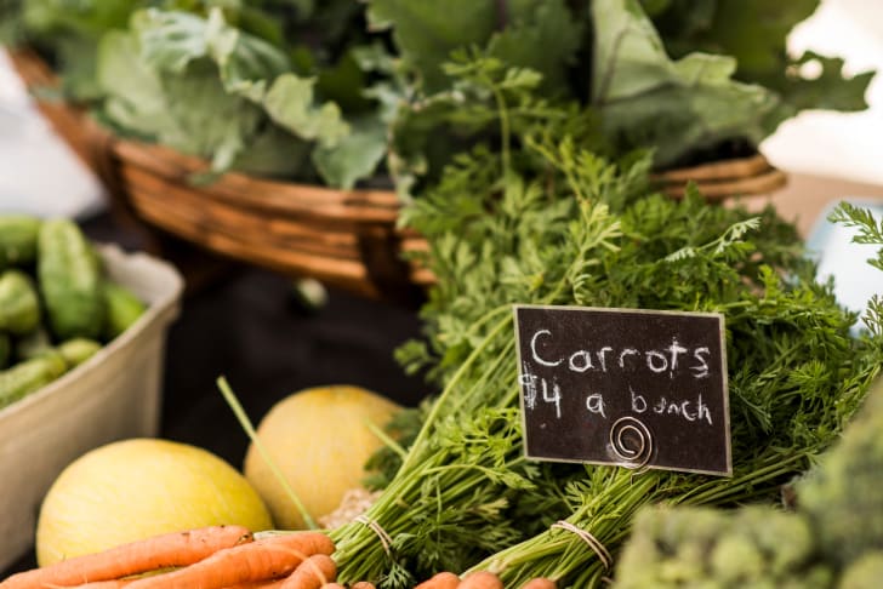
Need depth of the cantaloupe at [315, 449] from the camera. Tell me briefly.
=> 750mm or so.
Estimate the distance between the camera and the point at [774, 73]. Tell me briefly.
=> I'd say 865mm.
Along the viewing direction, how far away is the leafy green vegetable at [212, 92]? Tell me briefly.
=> Its depth is about 849mm.
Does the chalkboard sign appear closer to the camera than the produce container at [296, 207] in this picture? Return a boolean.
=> true
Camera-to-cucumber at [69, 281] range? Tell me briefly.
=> Looks like 882mm.
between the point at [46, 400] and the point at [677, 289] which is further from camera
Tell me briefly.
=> Farther: the point at [46, 400]
